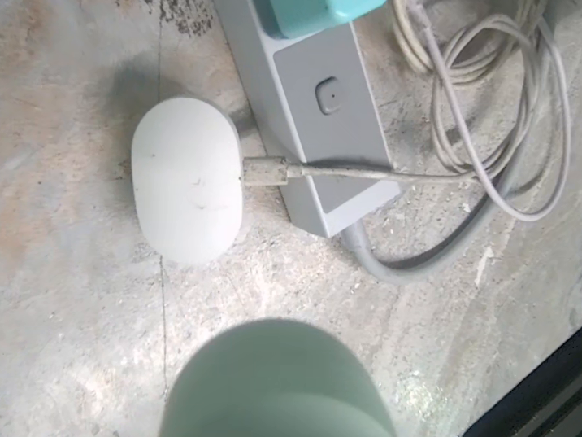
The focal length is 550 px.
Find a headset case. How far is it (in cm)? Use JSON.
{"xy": [188, 176], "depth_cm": 19.9}
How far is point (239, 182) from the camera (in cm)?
21.2
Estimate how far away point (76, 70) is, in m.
0.21
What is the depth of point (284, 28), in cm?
19.5
